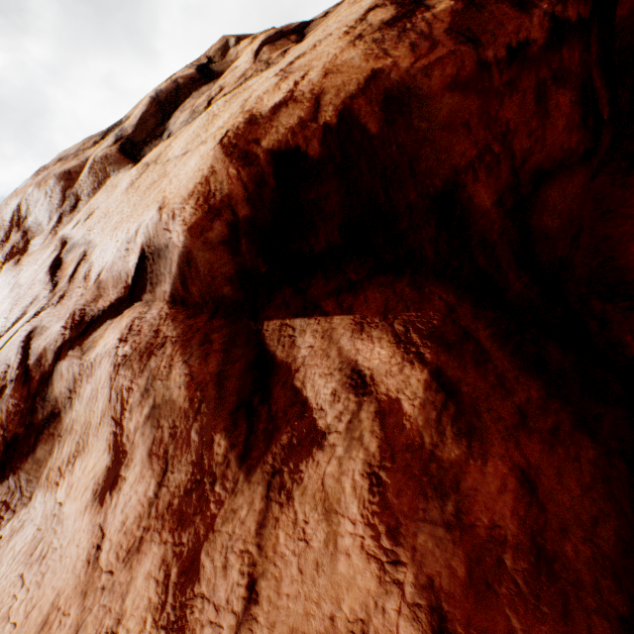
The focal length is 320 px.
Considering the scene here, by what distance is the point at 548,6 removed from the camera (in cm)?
315

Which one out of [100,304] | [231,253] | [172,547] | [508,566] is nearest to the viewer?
[508,566]

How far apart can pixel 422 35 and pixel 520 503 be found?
4296mm

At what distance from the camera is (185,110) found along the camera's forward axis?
7160mm

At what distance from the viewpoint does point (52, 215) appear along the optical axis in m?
7.72

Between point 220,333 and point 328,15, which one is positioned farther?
point 328,15

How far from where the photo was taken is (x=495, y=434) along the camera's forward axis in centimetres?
211

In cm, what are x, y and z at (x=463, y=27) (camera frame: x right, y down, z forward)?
(151, -299, 327)

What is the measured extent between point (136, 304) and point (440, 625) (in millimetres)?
3789

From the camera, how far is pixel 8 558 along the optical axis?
113 inches

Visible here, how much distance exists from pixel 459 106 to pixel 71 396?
515 centimetres

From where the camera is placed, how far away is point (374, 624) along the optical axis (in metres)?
1.61

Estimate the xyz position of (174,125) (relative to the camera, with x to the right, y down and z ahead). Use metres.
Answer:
(-3.19, -4.30, 7.11)

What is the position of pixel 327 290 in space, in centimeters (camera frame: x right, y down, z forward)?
(11, -27, 328)

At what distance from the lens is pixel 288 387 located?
265cm

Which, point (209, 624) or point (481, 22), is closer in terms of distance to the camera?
point (209, 624)

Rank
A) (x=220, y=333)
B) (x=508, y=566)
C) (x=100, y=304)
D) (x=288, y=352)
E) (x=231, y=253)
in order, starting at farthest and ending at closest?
(x=100, y=304)
(x=231, y=253)
(x=220, y=333)
(x=288, y=352)
(x=508, y=566)

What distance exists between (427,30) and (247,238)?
2.88 meters

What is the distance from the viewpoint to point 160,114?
305 inches

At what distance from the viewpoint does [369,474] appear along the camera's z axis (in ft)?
6.81

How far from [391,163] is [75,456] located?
4.33 meters

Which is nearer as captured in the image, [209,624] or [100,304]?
[209,624]

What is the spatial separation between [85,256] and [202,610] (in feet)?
16.3
